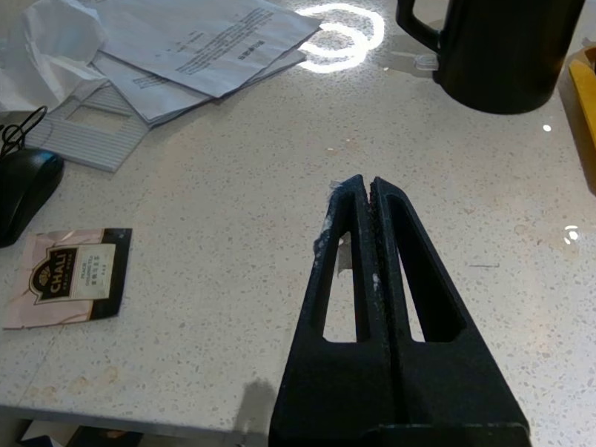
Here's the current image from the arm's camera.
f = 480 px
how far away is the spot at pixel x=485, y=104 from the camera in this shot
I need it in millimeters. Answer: 510mm
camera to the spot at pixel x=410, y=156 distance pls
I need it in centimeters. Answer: 48.2cm
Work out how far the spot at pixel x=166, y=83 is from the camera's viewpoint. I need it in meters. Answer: 0.565m
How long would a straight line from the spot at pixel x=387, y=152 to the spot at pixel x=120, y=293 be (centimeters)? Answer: 28.6cm
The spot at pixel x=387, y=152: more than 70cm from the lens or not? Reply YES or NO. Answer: NO
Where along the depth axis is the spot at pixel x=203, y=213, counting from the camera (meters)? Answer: 0.452m
